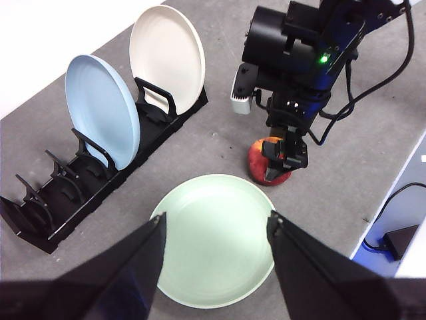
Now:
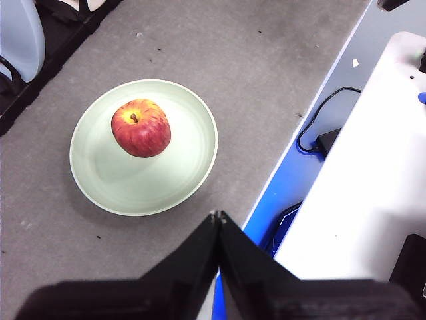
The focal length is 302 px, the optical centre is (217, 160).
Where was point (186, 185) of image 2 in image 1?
[246, 281]
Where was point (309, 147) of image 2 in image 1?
[376, 244]
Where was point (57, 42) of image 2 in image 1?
[147, 138]
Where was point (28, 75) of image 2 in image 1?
[121, 164]
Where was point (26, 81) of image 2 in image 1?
[119, 169]
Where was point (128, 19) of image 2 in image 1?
[207, 121]
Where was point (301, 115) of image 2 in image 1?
[367, 220]
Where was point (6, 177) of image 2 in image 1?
[87, 252]
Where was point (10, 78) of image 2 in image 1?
[106, 166]
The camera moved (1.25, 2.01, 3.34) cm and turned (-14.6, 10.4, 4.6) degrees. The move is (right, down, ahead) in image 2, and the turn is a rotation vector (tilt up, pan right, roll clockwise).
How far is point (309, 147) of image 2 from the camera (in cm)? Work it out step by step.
Same point in image 1: (376, 244)
Lens distortion: small
Without the rotation = (376, 244) rotated by (14.6, -10.4, -4.6) degrees = (310, 152)
Disparity in y = 152 - 147 = 5 px, too small to triangulate
Depth ~ 125.2 cm
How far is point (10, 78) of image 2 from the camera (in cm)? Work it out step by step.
Same point in image 1: (106, 166)
Lens distortion: small
Without the rotation = (106, 166) rotated by (14.6, -10.4, -4.6) degrees = (32, 97)
Disparity in x = 32 - 10 = 22 px
Pixels from centre = 32 - 217 = -185 px
Depth = (focal length * move right - pixels from centre * move ahead) / disparity = (302 * 1.25 - (-185) * 3.34) / 22 = (377.5 - (-617.9)) / 22 = 995.4 / 22 = 45.2 cm
